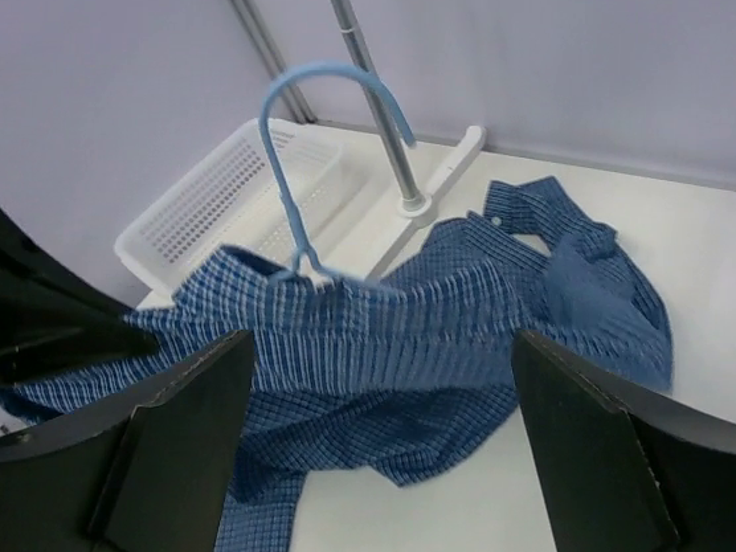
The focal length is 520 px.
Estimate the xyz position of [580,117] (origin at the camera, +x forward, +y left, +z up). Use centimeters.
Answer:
(70.8, -29.7, 22.2)

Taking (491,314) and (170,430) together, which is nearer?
(170,430)

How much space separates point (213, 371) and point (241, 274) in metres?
0.141

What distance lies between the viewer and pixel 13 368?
10.93 inches

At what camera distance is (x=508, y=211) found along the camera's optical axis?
2.279 feet

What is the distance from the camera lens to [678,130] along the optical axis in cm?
63.6

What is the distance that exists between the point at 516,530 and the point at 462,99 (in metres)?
0.612

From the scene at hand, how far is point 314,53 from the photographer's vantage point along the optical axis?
0.928m

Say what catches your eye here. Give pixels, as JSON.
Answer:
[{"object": "thin light-blue wire hanger", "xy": [336, 69]}]

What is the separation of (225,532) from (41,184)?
56.6cm

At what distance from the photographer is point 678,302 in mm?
567

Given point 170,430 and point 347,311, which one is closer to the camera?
point 170,430

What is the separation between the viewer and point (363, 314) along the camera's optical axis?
10.69 inches

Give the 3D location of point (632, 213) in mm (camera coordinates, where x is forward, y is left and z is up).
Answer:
(660, -344, 81)

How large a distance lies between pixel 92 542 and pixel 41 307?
0.226 meters

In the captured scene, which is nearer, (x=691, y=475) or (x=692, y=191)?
(x=691, y=475)

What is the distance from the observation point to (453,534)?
1.661ft

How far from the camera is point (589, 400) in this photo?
92 mm
